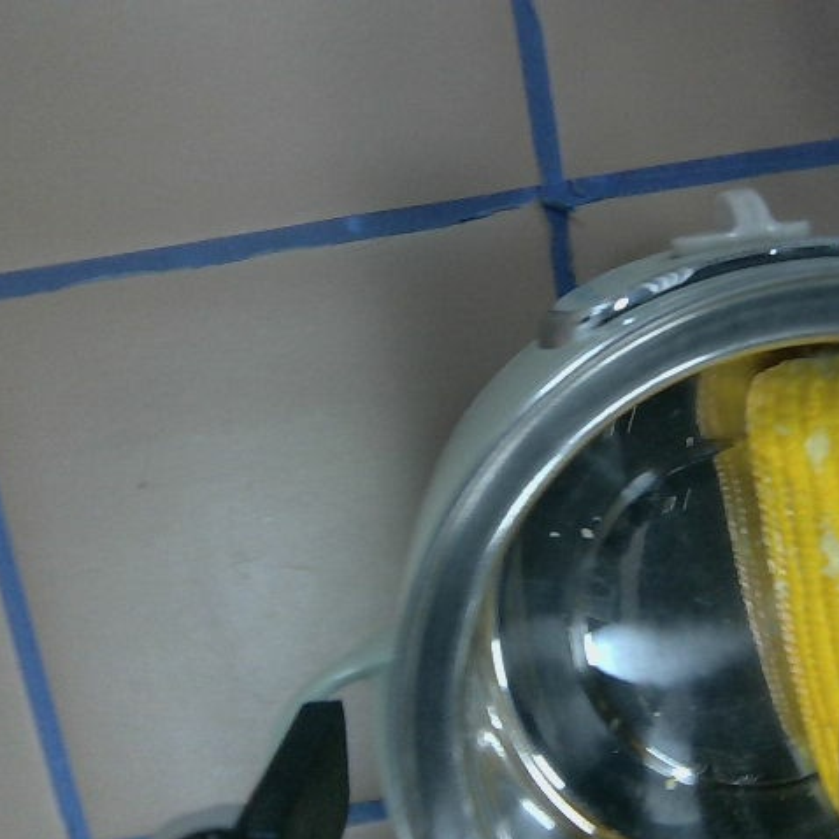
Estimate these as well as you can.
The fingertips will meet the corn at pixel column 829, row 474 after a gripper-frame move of 8 centimeters to the right, 3 centimeters up and 10 centimeters forward.
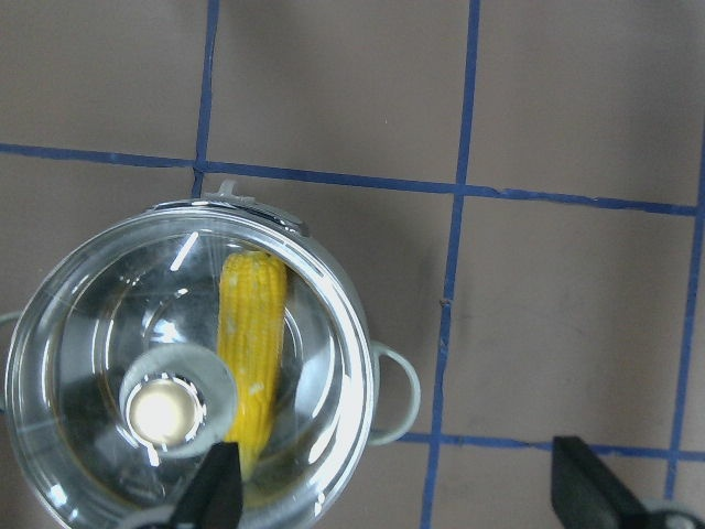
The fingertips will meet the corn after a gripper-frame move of 9 centimeters to the left, 3 centimeters up and 22 centimeters forward.
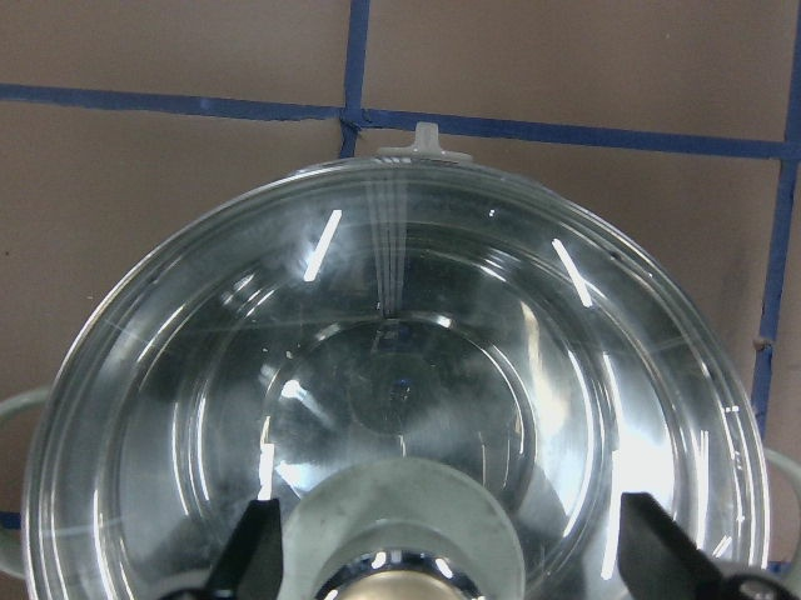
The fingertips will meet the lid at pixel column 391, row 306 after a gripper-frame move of 2 centimeters to the left, 4 centimeters up and 12 centimeters forward.
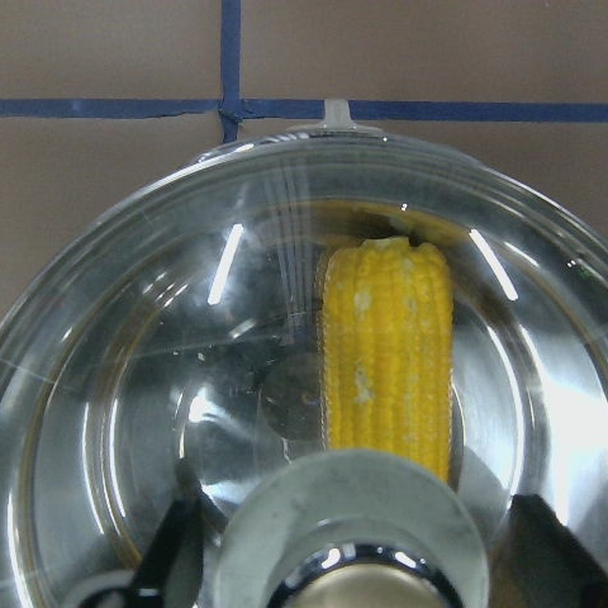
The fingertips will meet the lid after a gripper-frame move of 8 centimeters to the left, 3 centimeters up and 10 centimeters forward.
